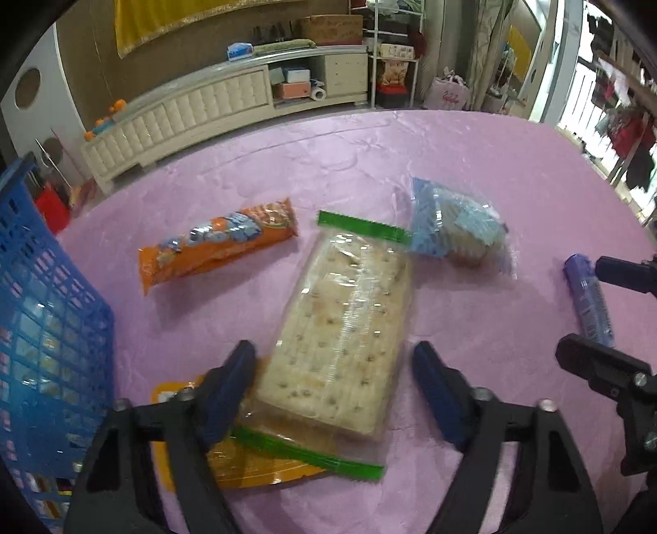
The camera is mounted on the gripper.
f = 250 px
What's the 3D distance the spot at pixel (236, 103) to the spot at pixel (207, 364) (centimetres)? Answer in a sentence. The distance of the spot at pixel (236, 103) from the spot at pixel (207, 364) is about 140.1 cm.
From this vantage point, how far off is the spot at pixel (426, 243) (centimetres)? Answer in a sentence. The z-distance from the camera to the spot at pixel (426, 243) is 13.7 cm.
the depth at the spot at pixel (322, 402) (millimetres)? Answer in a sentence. The distance from the camera to the spot at pixel (322, 402) is 93 mm.
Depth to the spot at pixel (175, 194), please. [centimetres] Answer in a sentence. The estimated depth of the spot at pixel (175, 194) from the camera is 19.3 cm.
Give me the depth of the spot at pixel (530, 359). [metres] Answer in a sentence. The camera is separated from the spot at pixel (530, 359) by 0.107 m.
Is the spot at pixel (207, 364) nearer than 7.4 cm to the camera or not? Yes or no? no
